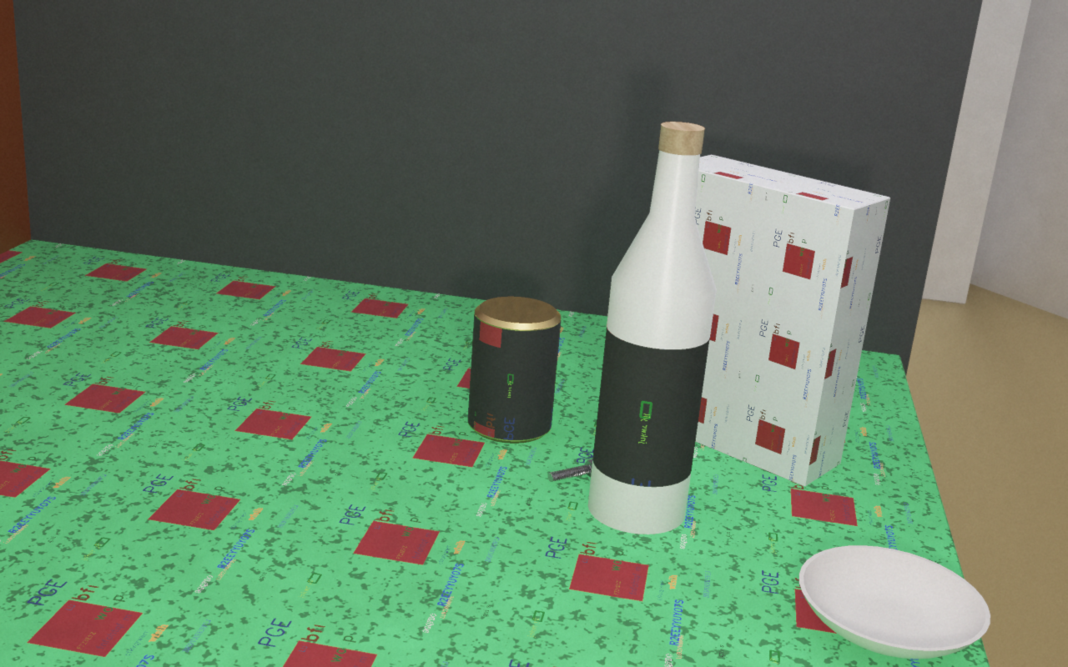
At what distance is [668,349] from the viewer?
0.85 metres

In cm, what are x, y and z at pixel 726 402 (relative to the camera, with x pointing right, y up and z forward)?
(16.4, -5.9, 103.0)

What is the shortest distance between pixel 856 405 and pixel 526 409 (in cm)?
35.1

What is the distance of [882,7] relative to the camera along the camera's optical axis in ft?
3.90

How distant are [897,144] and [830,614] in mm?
590

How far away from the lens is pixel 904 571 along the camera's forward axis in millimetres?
852

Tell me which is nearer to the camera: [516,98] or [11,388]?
[11,388]

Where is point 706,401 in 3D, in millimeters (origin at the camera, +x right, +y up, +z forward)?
(149, -59, 1044)

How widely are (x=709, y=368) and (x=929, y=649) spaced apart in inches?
13.54

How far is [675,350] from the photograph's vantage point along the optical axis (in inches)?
33.59

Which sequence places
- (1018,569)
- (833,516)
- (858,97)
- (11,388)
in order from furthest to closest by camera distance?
(1018,569), (858,97), (11,388), (833,516)

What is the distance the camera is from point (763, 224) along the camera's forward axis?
96.7cm

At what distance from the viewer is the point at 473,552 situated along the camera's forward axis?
33.98 inches

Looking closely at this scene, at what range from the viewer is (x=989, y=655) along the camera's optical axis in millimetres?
1878

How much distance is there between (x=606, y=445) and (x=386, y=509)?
173 mm

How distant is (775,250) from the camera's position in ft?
3.17

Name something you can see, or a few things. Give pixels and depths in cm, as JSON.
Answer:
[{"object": "can", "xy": [513, 368], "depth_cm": 100.2}, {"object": "box", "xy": [784, 313], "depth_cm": 97.3}]

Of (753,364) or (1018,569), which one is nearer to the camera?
(753,364)
